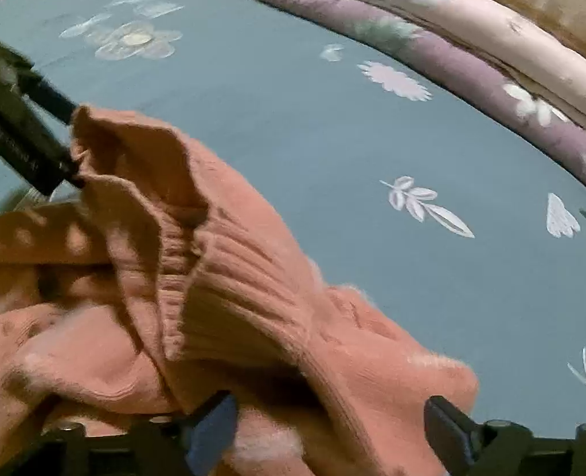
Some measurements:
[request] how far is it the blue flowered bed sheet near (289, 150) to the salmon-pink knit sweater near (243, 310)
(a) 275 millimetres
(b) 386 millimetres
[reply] b
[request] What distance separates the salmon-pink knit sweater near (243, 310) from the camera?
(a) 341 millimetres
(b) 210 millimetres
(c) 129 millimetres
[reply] c
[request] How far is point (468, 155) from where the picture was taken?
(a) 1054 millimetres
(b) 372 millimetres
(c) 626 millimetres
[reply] c
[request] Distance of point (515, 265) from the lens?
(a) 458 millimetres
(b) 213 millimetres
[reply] a
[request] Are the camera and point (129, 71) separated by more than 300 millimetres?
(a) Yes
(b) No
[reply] a
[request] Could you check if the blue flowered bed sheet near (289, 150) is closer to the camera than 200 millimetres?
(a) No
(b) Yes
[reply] a
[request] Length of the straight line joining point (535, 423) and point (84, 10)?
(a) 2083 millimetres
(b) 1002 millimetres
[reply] b
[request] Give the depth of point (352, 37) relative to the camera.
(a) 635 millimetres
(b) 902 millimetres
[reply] b
